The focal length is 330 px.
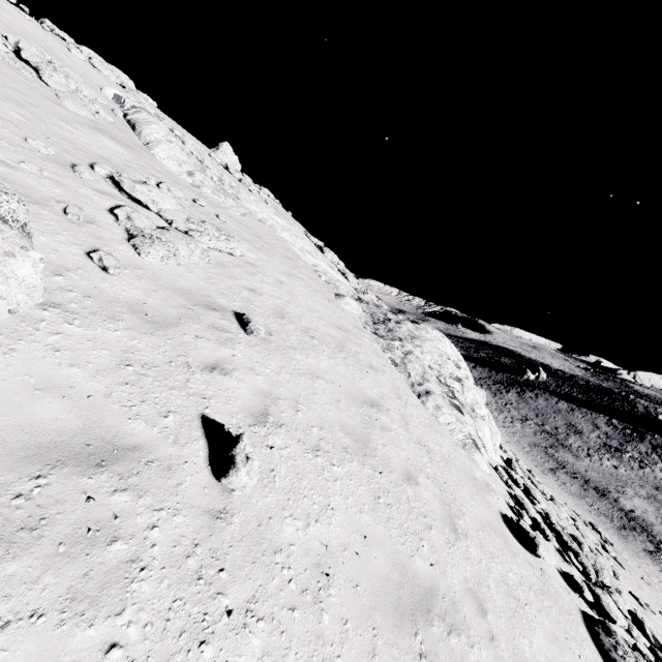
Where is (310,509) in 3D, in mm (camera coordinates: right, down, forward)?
(-265, 2344, 4348)

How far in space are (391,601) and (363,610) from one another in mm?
513

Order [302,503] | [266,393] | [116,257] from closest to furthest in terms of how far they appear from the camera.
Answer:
[302,503], [266,393], [116,257]

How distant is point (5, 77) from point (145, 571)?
571 inches

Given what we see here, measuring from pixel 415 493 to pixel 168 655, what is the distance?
15.5 feet

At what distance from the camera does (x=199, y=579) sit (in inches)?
115

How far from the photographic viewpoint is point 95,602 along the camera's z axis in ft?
7.93

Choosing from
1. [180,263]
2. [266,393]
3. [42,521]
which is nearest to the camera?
[42,521]

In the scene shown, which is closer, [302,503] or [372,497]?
[302,503]

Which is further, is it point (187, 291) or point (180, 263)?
point (180, 263)

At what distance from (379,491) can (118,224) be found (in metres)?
7.73

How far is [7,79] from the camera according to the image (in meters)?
9.88

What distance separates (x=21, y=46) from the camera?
1192cm

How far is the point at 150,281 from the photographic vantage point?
636 centimetres

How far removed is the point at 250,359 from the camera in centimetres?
636

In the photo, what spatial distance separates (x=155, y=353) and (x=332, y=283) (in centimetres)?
1234

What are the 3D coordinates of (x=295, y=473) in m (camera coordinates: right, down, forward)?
(-0.51, 2.02, 4.70)

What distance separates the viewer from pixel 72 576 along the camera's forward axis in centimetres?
245

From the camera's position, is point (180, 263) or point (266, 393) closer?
point (266, 393)

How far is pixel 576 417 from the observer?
57531 mm

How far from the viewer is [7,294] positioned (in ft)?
13.0

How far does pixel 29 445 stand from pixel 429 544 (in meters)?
5.40

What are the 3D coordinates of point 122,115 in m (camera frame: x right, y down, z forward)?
(-10.07, -10.41, 15.98)
